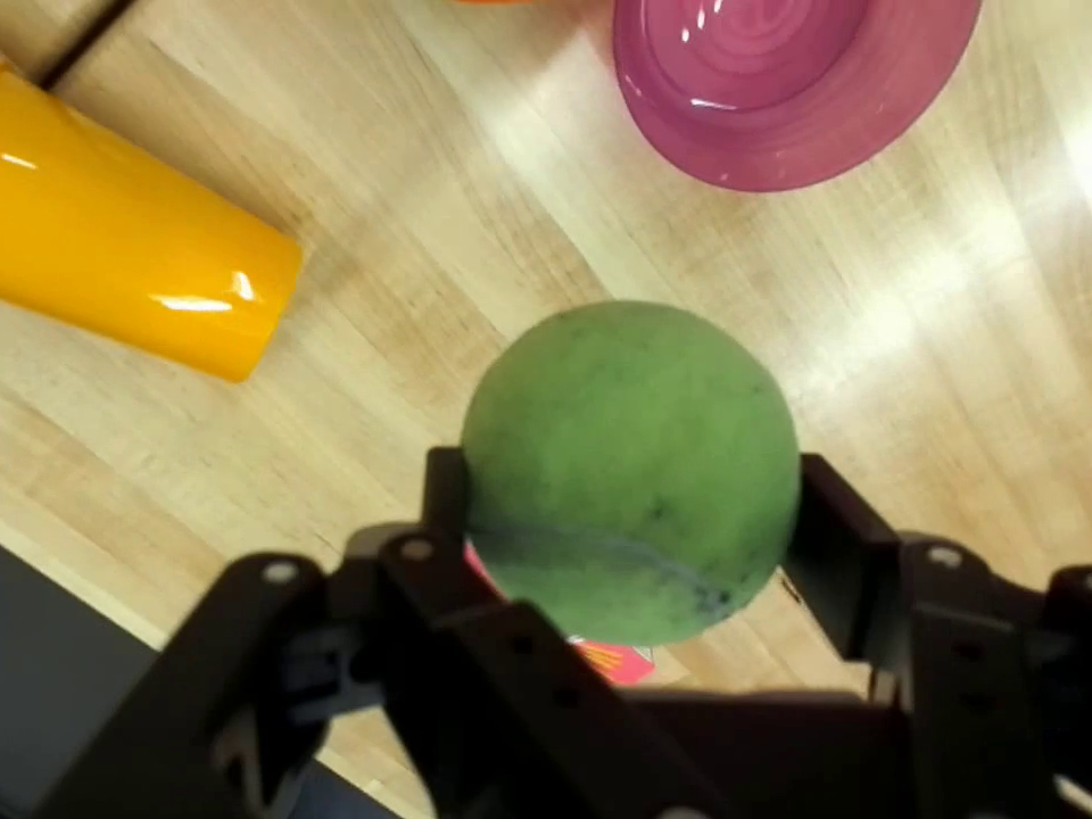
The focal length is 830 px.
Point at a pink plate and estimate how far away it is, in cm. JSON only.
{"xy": [778, 87], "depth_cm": 32.4}
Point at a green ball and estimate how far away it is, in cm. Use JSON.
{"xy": [631, 456], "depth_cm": 14.3}
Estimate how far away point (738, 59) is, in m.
0.32
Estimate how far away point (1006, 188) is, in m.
0.35
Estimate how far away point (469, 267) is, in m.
0.37
